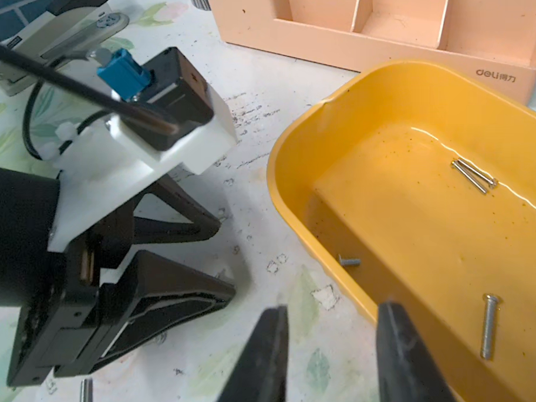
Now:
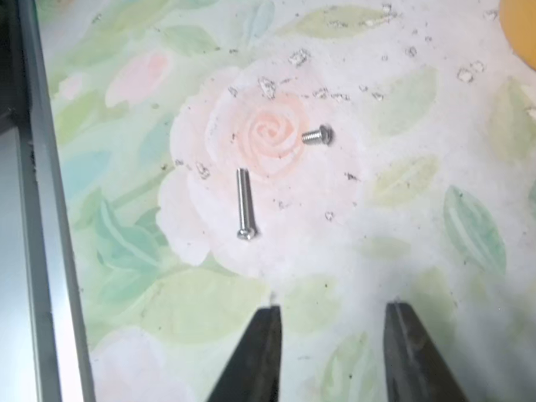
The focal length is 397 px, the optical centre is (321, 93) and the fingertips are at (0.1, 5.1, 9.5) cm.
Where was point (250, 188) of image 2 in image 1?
[92, 397]
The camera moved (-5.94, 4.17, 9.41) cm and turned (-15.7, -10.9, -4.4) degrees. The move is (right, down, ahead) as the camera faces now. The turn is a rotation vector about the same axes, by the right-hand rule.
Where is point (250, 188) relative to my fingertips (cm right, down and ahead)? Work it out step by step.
Match in image 1: (92, 397)
Lens distortion: small
Corrected for the turn = (92, 397) rotated by (15.7, 10.9, 4.4) degrees = (193, 224)
Disparity in x = 193 - 250 = -57 px
Pixels from centre = 193 - 321 = -128 px
Depth = (focal length * move right - pixels from centre * move ahead) / disparity = (397 * (-5.94) - (-128) * 9.41) / (-57) = (-2358.18 - (-1204.48)) / (-57) = -1153.7 / (-57) = 20.2 cm
Right of the camera ~ -3.7 cm
Down from the camera ~ 4.5 cm
Offset = (right, down, depth) - fingertips = (-3.7, 4.5, 20.2) - (0.1, 5.1, 9.5) = (-3.8, -0.6, 10.7) cm
Would closing now pinch that exact spot? no
